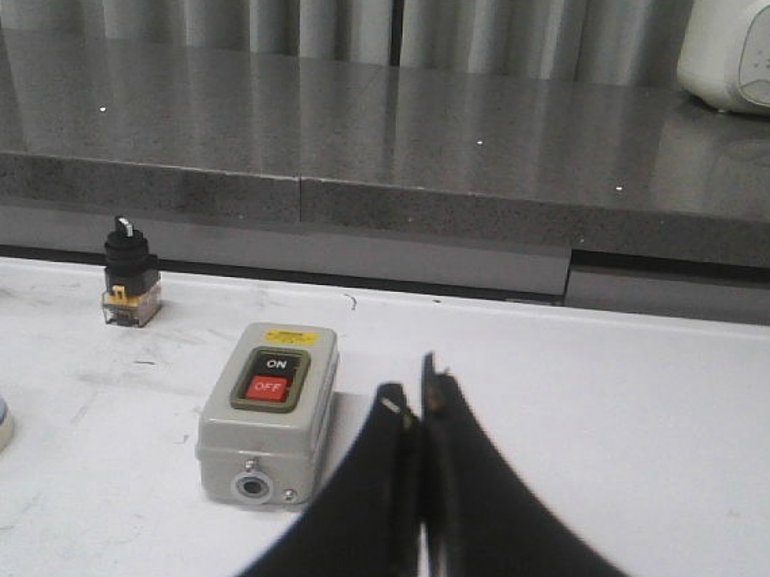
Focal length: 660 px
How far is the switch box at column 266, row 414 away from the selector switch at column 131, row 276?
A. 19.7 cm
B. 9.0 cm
A
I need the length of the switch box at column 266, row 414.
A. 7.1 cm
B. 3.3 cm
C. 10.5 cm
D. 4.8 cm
C
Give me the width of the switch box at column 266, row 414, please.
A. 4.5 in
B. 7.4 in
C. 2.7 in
C
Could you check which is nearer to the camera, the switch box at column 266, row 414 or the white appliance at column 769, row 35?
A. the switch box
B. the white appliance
A
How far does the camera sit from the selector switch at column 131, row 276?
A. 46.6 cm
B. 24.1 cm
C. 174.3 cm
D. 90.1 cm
A
